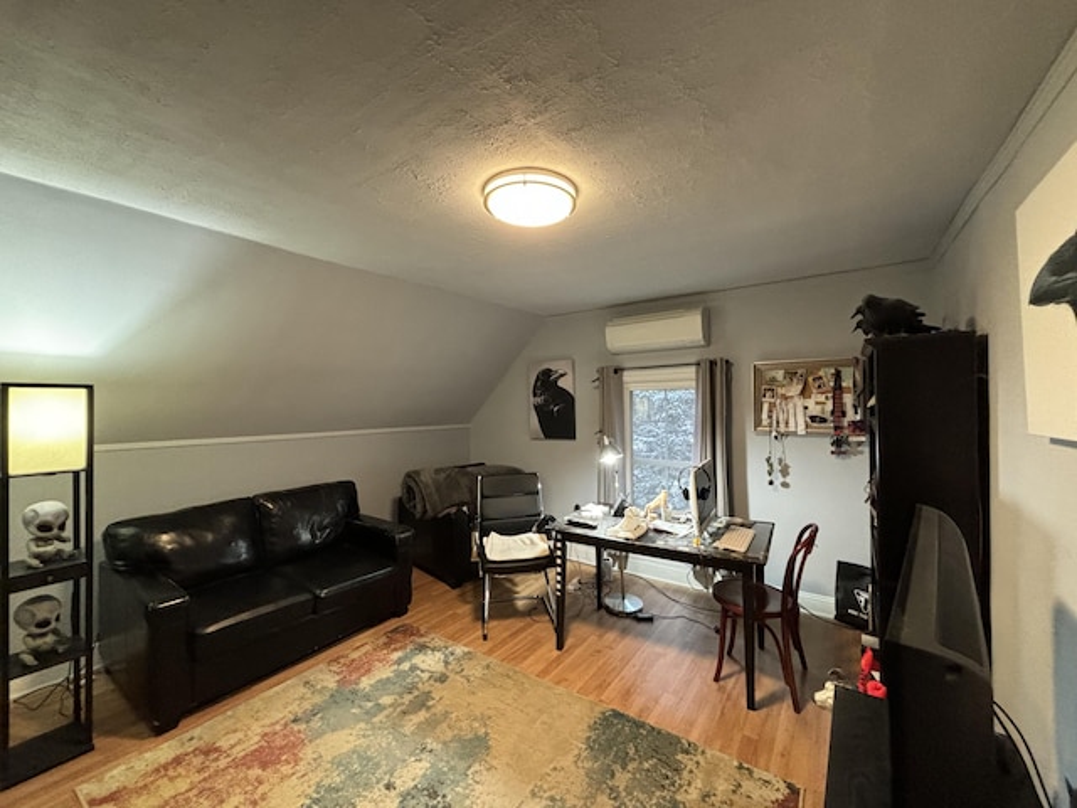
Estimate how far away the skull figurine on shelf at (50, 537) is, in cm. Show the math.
Endpoints: (41, 500), (40, 567)
Physical size ≈ 30.4 cm
Size in the image = sqrt((41 - 40)^2 + (567 - 500)^2) = 67 px
Focal length ≈ 450 px
Distance from the camera = focal length * physical size / size in the image = 450 * 30.4 / 67 = 204.2 cm
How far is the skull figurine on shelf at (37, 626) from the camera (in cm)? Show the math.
Endpoints: (38, 594), (38, 665)
Physical size ≈ 32.1 cm
Size in the image = 665 - 594 = 71 px
Distance from the camera = focal length * physical size / size in the image = 450 * 32.1 / 71 = 203.5 cm
